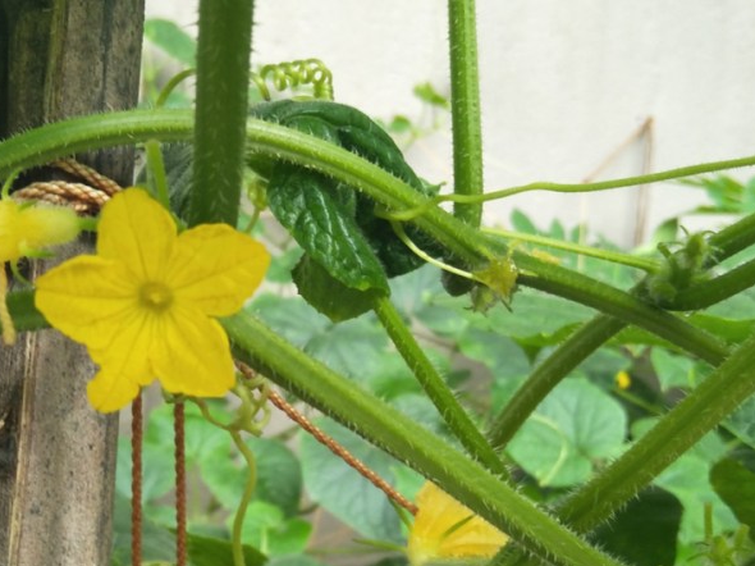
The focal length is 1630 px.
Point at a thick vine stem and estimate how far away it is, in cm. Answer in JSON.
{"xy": [461, 477], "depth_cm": 34.7}
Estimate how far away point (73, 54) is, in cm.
37.2
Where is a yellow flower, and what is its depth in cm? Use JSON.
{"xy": [154, 300], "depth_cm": 30.6}
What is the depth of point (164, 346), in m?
0.304
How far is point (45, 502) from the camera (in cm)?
38.2
